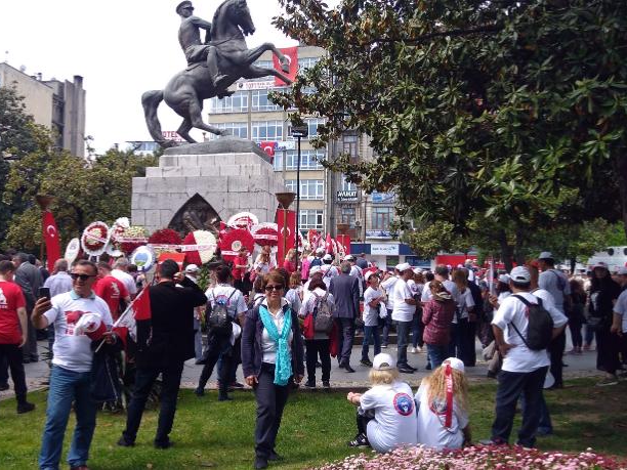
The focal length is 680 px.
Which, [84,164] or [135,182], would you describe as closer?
[135,182]

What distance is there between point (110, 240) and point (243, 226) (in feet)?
9.48

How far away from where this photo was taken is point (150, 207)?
17190mm

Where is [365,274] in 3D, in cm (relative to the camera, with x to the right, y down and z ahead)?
(141, 109, 1865)

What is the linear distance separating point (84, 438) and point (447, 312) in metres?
5.63

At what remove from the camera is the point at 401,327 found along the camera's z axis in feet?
37.0

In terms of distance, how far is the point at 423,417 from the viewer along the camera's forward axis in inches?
223

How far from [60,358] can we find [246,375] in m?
1.64

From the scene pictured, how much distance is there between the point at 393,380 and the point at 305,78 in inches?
305

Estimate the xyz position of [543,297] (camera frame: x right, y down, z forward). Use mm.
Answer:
(2258, 614, 6750)

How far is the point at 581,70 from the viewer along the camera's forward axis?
7.22 meters

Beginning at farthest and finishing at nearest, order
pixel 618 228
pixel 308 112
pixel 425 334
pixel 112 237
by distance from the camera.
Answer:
1. pixel 618 228
2. pixel 112 237
3. pixel 308 112
4. pixel 425 334

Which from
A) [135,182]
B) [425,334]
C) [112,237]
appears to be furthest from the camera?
[135,182]

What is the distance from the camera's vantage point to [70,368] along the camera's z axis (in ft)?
18.8

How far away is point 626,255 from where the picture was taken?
34.5 m

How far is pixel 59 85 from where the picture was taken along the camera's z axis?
200 ft

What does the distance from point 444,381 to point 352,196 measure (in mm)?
50681

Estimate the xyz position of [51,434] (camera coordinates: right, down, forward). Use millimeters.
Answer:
(-2152, 1642, 5589)

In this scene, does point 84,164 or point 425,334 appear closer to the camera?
point 425,334

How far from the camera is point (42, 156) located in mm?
30974

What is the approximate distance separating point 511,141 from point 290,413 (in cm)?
406

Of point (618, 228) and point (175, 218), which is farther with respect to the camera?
point (618, 228)

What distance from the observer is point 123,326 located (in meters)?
7.39
